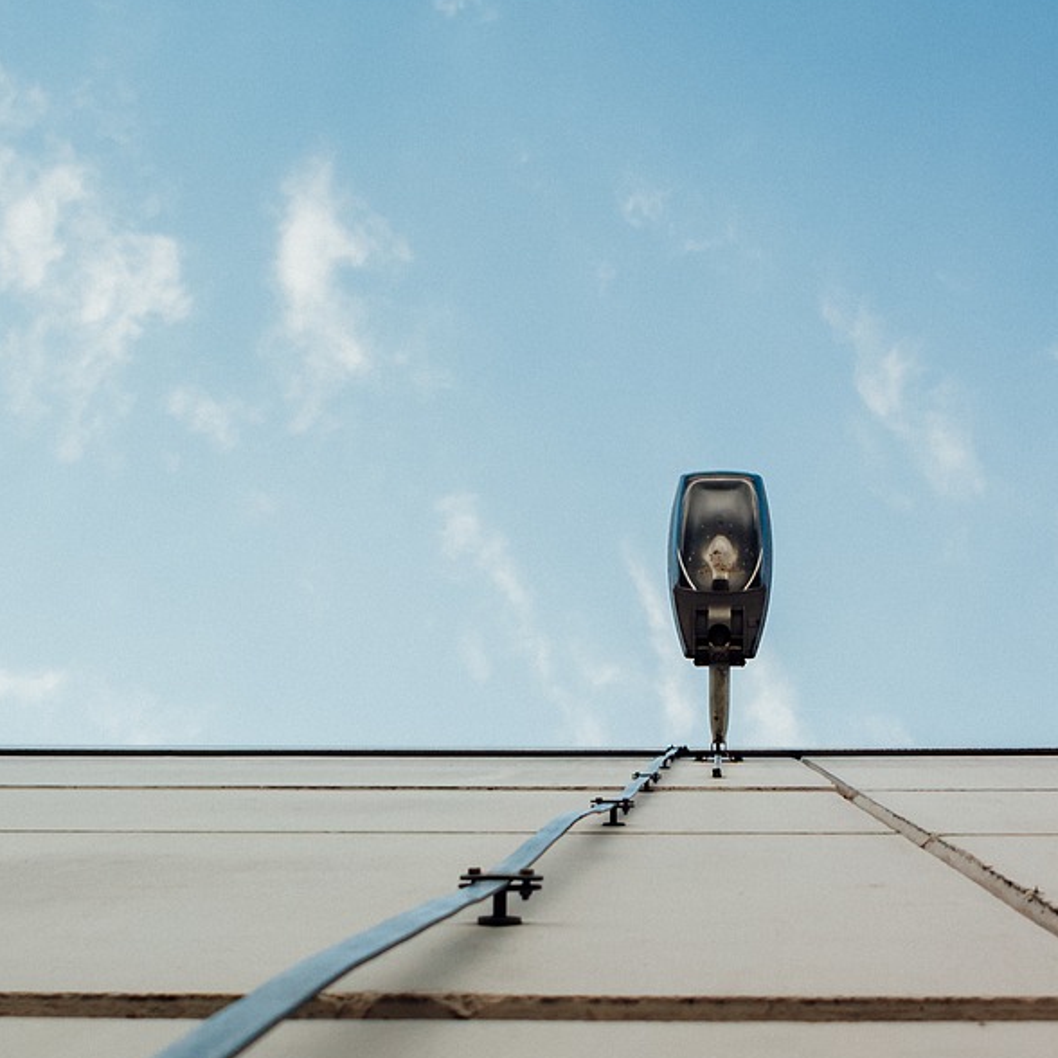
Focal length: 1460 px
1. How far back from the lens is the street lamp, in m? Leave out the unit.
4.40
2. please estimate depth for point (493,902)
I need it in m. Leave out the unit.
1.43
3. Compute the norm of the vector from the street lamp seen at (718,580) to point (493,902). I need it in m. Leave out the unit.
2.98
4. What's the depth of point (733,567) in this frame, in m? Leave out the unit.
4.42
5. depth from camera for point (706,531)
I need it in m. Leave out the unit.
4.45
6. Point (733,567) and point (706,531): distance, in m? Leave out the unit.
0.14
